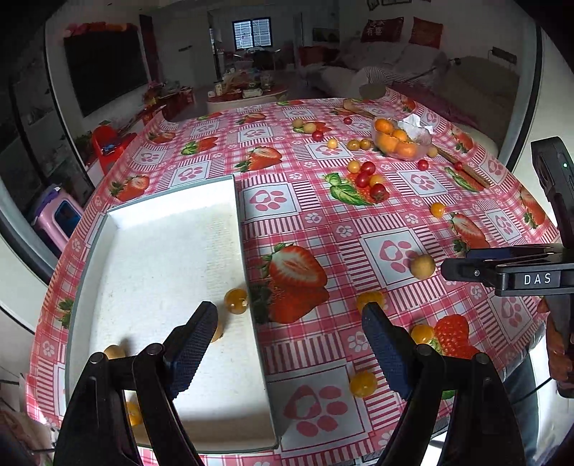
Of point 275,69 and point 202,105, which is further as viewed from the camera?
point 275,69

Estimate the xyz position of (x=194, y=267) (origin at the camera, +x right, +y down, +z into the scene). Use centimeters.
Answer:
(-10.0, 2.4, 21.9)

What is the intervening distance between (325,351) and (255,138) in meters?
0.41

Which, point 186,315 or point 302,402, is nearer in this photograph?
point 302,402

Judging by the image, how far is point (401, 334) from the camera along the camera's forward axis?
0.08 metres

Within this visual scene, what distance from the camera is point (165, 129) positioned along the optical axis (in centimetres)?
51.9

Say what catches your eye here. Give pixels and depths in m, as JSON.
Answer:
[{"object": "white tray", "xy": [161, 251], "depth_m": 0.235}]

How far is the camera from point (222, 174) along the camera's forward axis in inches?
13.29

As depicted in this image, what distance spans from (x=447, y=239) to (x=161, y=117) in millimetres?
778

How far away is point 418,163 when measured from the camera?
1.070 ft

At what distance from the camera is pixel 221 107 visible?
1.48 meters

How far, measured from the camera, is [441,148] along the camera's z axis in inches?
15.68

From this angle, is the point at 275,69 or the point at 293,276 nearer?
the point at 293,276

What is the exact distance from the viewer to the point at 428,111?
1.465ft

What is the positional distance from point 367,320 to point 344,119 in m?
0.50

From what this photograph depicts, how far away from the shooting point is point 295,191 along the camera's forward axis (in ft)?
0.97

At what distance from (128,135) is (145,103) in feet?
5.45

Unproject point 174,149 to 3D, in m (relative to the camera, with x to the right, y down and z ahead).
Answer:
(-0.271, -0.225, 0.436)
